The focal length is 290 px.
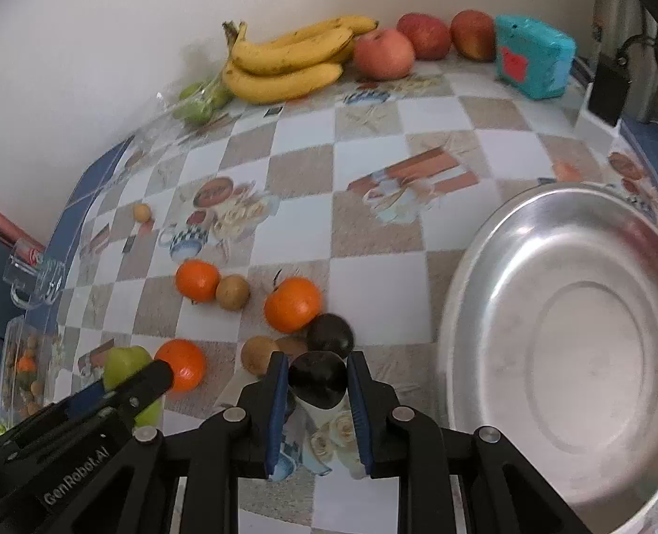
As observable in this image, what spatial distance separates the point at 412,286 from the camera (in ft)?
0.578

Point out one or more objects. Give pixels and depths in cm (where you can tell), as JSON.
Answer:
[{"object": "glass mug", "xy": [35, 276]}, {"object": "teal box", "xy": [533, 57]}, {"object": "dark avocado", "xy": [316, 379], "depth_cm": 11.2}, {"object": "small fruit", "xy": [142, 212], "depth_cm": 28.3}, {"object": "large steel bowl", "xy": [481, 302], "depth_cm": 14.9}, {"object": "clear fruit container", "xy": [21, 372]}]

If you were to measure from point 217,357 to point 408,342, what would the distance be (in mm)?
134

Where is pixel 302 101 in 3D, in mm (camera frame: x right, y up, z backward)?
(-29, 199, -304)

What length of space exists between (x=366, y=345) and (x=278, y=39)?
386 mm

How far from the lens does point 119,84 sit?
379 millimetres

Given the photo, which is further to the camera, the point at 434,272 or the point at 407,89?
the point at 407,89

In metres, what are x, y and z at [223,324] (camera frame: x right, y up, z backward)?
(-0.078, -0.043, -0.203)

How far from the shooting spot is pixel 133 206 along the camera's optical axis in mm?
324

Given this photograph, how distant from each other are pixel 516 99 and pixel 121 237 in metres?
0.497

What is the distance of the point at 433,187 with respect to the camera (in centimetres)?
20.3

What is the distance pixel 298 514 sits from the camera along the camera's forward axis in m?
0.128

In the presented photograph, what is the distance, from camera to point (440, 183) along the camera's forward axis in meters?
0.203

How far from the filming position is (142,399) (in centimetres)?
10.9

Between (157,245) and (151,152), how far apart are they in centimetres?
23.4

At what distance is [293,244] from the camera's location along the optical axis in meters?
0.216

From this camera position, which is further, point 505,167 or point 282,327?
point 505,167

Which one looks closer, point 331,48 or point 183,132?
point 331,48
